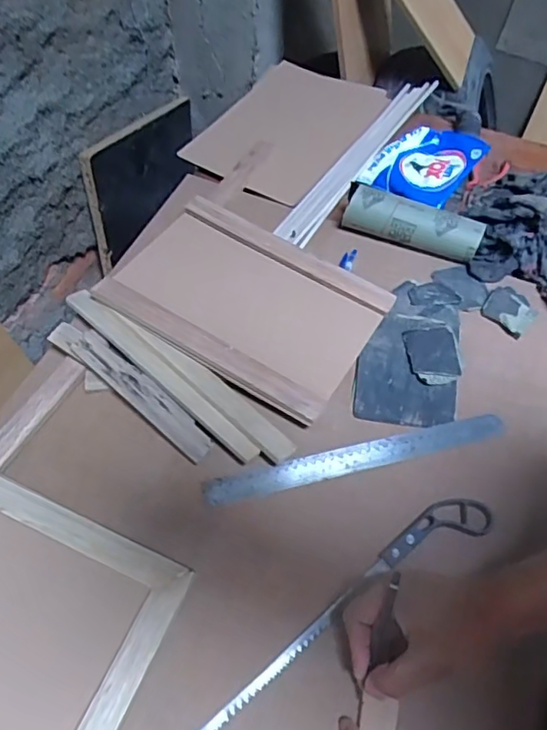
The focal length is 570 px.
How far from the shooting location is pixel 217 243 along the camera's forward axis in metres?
0.718

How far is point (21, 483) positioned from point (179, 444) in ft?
0.525

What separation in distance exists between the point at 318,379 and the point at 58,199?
0.690 metres

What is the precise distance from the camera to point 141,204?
4.016 feet

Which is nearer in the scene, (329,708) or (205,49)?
(329,708)

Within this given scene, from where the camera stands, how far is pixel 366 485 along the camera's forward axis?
0.572 m

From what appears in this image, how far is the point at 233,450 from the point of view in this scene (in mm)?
587

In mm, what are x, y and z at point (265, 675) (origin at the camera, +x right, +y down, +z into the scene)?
(-7, 267, 486)

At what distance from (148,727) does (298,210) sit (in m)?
0.606

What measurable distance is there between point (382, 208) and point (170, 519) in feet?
1.519

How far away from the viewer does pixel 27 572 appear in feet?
1.737

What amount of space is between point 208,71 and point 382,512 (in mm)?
1001

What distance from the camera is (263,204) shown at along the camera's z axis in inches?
31.68

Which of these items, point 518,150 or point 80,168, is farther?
point 80,168

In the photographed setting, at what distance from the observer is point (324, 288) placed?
69.3 centimetres

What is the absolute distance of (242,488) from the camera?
57.3 cm

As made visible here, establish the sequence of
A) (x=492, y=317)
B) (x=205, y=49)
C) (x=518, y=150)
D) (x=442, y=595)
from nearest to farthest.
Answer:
(x=442, y=595) → (x=492, y=317) → (x=518, y=150) → (x=205, y=49)

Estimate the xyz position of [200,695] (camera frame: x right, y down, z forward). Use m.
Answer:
(-0.063, 0.285, 0.488)

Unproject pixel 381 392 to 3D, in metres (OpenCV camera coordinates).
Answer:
(0.121, 0.031, 0.634)

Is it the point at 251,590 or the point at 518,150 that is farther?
the point at 518,150

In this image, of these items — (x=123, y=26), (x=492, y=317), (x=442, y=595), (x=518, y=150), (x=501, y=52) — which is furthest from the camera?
(x=501, y=52)

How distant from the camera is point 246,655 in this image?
513 millimetres

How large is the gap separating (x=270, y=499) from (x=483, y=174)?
58.0 cm
